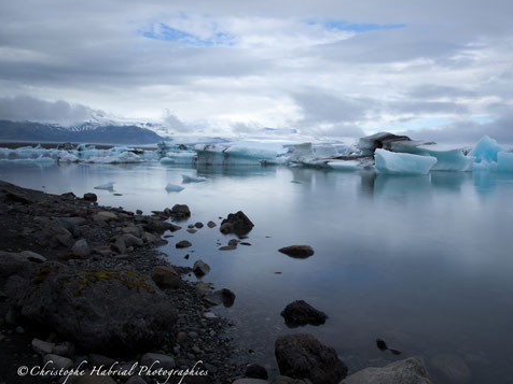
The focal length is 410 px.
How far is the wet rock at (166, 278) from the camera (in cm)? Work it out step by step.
Edge pixels: (151, 277), (181, 277)
True span: about 26.1 cm
Span in pixels = 181 - 151 = 30 px
Depth = focal length * true span / span in pixels = 410 * 26.1 / 30 = 356.7 cm
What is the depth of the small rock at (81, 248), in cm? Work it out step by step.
Edge pixels: (71, 249), (90, 249)
True span: about 19.5 cm
Span in pixels = 90 - 71 = 19 px
Depth = focal length * true span / span in pixels = 410 * 19.5 / 19 = 420.8 cm
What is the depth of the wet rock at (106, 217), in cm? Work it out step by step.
Edge pixels: (93, 215), (117, 217)
True span: about 36.2 cm
Span in pixels = sqrt((117 - 93)^2 + (217 - 215)^2) = 24 px
Depth = focal length * true span / span in pixels = 410 * 36.2 / 24 = 618.4 cm
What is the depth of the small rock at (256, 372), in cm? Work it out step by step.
Edge pixels: (244, 371), (268, 374)
True span: about 14.0 cm
Span in pixels = sqrt((268 - 244)^2 + (374 - 371)^2) = 24 px
Depth = focal length * true span / span in pixels = 410 * 14.0 / 24 = 239.2 cm
